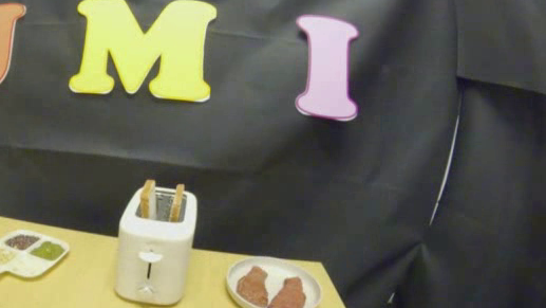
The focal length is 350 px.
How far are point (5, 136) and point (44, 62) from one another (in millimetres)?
254

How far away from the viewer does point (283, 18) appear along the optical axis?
34.08 inches

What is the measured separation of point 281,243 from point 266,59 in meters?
0.555

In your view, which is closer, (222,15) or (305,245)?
(222,15)

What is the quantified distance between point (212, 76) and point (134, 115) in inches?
9.03

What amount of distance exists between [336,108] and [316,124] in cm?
7.8

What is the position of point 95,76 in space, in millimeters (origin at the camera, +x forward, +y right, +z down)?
(768, -432, -239)

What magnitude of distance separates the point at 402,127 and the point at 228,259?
652mm

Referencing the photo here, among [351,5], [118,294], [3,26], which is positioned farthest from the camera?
[351,5]

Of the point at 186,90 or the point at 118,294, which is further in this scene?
the point at 186,90

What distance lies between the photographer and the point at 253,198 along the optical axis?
0.894 meters

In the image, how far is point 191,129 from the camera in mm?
838

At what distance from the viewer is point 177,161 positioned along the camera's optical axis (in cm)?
83.8

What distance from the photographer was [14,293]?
409 mm

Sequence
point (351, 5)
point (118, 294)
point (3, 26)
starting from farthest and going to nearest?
1. point (351, 5)
2. point (3, 26)
3. point (118, 294)

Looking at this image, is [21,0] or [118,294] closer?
[118,294]

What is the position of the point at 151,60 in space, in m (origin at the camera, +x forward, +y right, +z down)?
(0.801, -0.288, -0.275)

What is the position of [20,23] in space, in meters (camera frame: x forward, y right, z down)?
(0.661, -0.607, -0.430)

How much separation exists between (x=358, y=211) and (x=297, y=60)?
48.6 centimetres

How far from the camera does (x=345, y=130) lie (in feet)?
3.038

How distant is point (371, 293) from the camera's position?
3.368 ft

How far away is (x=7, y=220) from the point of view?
64.8 centimetres

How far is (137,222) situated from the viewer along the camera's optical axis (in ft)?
1.662
